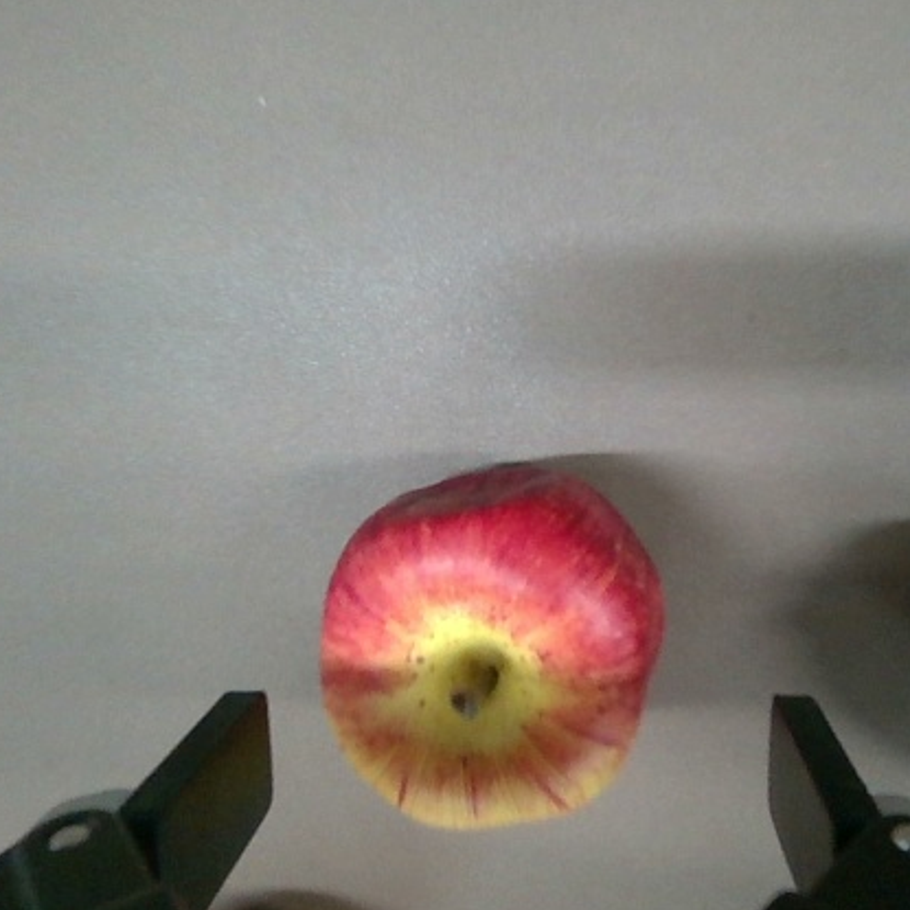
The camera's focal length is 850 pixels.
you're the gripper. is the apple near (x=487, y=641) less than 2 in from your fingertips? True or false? true
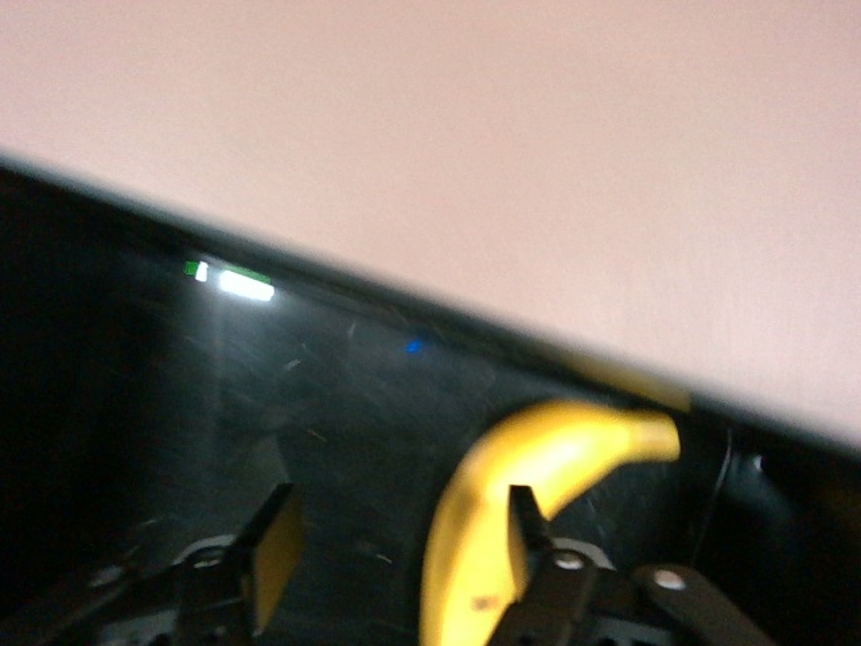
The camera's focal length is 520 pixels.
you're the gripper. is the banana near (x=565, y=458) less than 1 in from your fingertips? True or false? false
